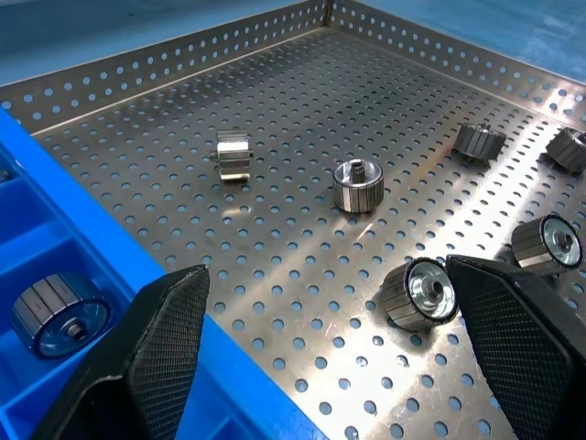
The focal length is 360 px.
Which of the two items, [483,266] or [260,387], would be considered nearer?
[483,266]

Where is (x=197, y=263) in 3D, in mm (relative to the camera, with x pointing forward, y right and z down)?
(227, -60, 26)

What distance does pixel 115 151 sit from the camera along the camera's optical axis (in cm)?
28.6

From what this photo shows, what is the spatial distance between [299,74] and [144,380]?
0.374 metres

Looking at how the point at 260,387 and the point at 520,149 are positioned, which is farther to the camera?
the point at 520,149

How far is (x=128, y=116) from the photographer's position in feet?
1.042

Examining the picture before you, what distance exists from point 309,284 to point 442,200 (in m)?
0.134

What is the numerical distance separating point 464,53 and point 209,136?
308mm

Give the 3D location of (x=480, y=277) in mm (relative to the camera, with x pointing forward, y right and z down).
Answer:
(88, 45, 13)

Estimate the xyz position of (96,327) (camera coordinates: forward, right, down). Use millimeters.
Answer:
(164, -89, 48)

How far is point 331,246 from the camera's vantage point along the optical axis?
245 mm

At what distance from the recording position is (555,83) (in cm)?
37.8

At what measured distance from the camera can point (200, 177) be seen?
0.915 ft

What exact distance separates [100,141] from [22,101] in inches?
2.66

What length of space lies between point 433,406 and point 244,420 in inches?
4.62

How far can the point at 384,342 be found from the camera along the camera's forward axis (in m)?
0.205

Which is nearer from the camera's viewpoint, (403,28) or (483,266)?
(483,266)

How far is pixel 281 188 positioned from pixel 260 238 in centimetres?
5.0

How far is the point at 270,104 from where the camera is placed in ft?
1.140

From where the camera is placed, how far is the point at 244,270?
22.7cm

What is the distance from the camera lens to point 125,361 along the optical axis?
0.061m

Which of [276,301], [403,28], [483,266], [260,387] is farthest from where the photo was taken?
[403,28]

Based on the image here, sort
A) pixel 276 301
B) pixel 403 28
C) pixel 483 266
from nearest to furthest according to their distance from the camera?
pixel 483 266 → pixel 276 301 → pixel 403 28
